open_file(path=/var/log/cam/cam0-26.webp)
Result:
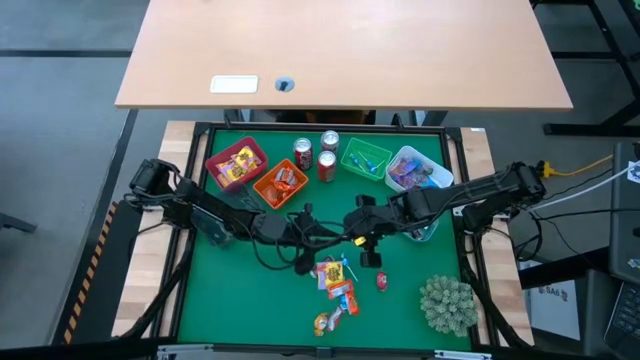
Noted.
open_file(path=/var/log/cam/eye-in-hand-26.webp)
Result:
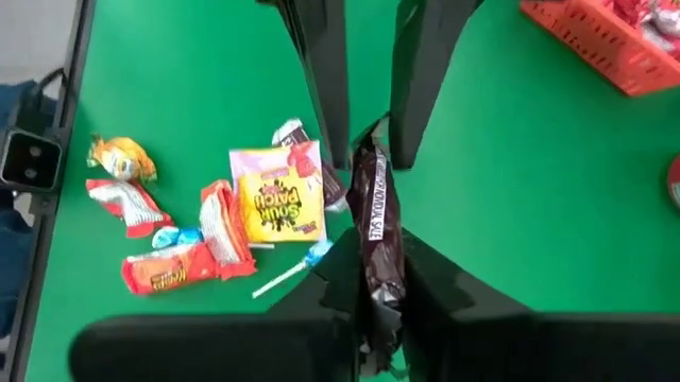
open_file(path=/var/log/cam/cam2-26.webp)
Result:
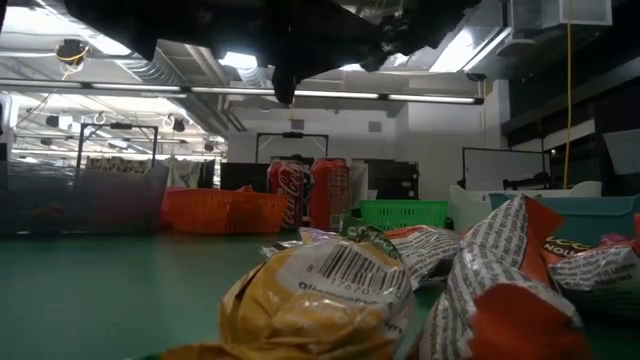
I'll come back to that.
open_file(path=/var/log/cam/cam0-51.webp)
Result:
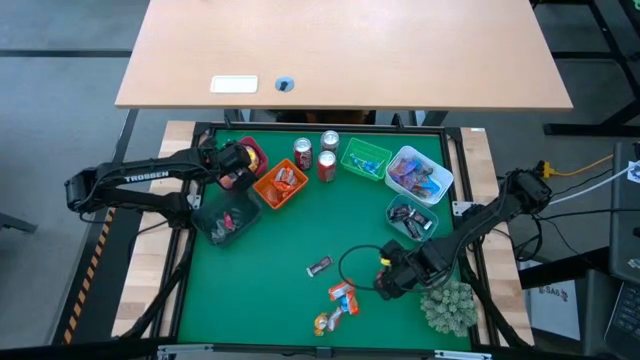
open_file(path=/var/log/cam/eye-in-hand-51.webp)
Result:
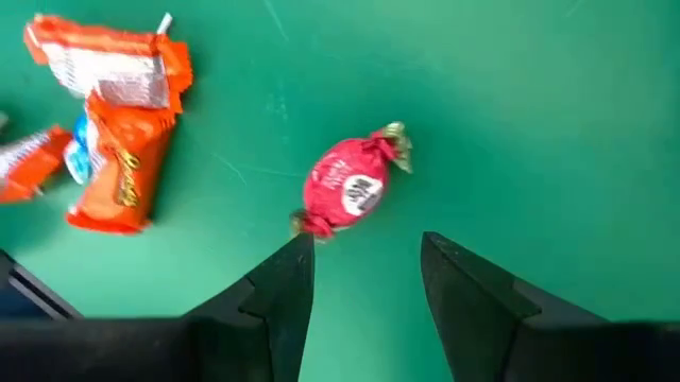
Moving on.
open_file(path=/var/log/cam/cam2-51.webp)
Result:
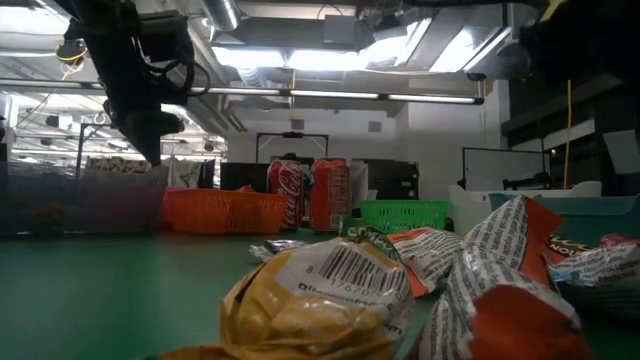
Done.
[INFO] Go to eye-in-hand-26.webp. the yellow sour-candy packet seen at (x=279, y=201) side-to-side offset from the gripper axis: Left 5.9 cm
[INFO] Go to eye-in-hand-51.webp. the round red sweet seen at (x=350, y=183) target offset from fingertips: Left 0.5 cm; up 0.8 cm; forward 3.9 cm
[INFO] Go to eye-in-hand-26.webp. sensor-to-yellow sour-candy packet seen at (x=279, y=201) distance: 27.9 cm
